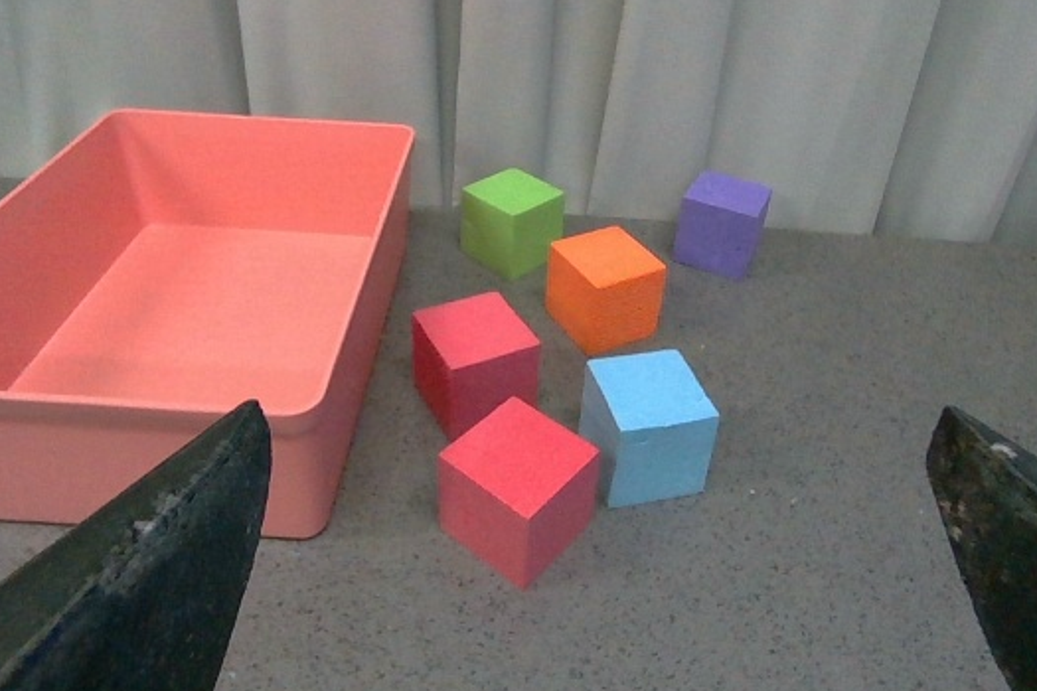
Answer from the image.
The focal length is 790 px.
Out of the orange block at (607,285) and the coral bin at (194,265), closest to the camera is the orange block.
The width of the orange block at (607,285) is 9.0 cm.
